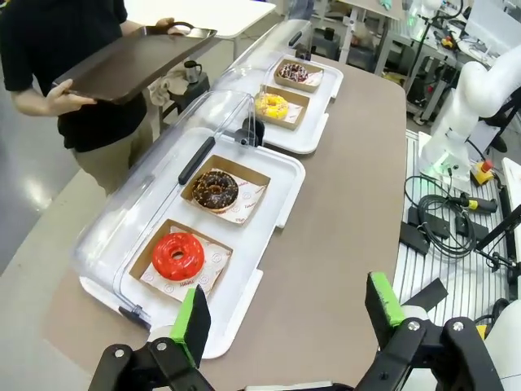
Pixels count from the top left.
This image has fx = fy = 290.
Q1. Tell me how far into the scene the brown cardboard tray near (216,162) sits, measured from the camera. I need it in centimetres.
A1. 63.6

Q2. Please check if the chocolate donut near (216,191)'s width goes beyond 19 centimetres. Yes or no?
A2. No.

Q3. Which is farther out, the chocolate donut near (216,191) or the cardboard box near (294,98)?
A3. cardboard box

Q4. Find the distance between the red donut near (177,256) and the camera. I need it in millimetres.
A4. 517

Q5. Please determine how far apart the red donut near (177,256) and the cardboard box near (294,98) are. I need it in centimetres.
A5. 54.7

